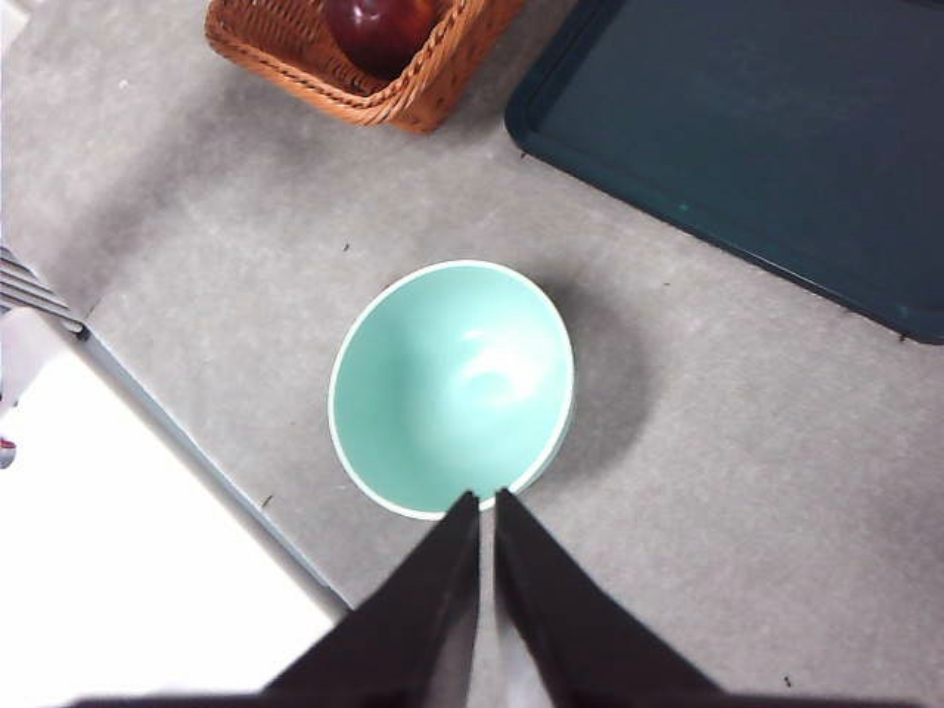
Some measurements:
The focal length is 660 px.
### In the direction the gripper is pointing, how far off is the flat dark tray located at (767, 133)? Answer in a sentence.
To be level with the flat dark tray located at (767, 133), the gripper must still advance 24.6 centimetres.

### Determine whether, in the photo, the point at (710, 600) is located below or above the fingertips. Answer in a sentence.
The point at (710, 600) appears below the fingertips in the photo.

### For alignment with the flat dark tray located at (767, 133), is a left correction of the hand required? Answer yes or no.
No

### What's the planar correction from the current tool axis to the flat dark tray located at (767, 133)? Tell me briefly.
Go 14.1 centimetres right and 5.3 centimetres up.

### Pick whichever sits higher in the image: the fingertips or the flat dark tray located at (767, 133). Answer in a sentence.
The flat dark tray located at (767, 133) is higher in the image.

